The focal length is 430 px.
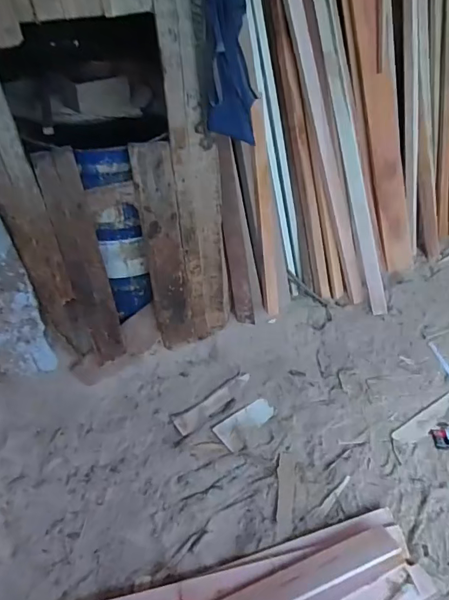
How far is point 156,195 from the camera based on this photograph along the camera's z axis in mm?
1433

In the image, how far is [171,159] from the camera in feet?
4.510

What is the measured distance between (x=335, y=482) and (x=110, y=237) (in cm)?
119.6

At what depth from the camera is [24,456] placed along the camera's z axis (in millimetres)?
1661

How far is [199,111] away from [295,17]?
2.707ft

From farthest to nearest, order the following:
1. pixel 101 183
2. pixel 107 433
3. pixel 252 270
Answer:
pixel 252 270 → pixel 107 433 → pixel 101 183

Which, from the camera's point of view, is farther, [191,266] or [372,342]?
[372,342]

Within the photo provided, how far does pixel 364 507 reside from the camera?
150.7cm

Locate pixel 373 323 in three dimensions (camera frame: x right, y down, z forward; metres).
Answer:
(0.733, 0.117, 2.122)

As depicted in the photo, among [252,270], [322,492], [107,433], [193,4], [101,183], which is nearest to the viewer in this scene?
[193,4]

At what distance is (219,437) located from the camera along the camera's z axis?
1.695 meters

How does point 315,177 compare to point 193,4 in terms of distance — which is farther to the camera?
point 315,177

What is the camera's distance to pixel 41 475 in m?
1.641

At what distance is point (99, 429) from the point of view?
1.747 m

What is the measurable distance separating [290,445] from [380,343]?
27.63 inches

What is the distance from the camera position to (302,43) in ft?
5.960

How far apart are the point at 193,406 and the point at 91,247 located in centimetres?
76.4

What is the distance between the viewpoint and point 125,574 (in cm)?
142.8

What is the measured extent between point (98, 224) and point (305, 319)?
3.678 feet

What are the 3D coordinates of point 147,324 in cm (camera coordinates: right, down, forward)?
(-32.5, 10.5, 182.5)

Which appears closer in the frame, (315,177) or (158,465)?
(158,465)

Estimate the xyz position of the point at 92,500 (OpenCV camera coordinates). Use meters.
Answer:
(-0.493, 0.748, 1.602)

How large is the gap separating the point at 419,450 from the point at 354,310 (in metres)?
0.737
